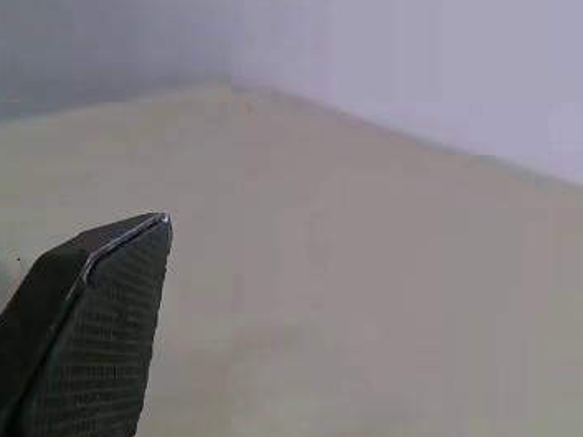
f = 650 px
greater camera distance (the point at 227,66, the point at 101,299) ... The point at 227,66
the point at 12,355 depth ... 0.065m
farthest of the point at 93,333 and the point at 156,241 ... The point at 156,241
